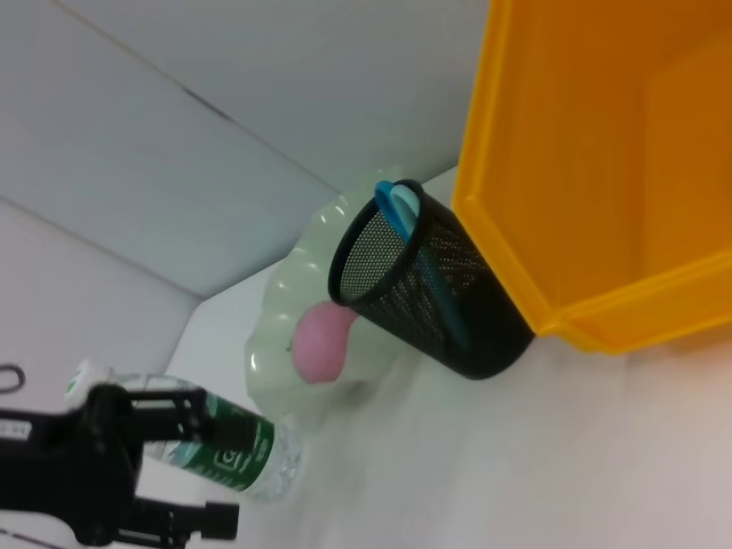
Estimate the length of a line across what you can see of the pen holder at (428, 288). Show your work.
True size: about 12.7 cm
Edge pixels: (352, 222), (514, 360)
Size in pixels = sqrt((514 - 352)^2 + (360 - 222)^2) = 213 px
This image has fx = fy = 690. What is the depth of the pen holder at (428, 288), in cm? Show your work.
Distance from the camera = focal length * true size / size in pixels = 690 * 12.7 / 213 = 41.1 cm
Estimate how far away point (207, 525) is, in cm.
39.1
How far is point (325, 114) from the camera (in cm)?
59.0
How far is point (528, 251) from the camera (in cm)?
31.1
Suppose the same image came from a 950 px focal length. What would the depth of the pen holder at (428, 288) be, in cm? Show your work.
Distance from the camera = focal length * true size / size in pixels = 950 * 12.7 / 213 = 56.6 cm
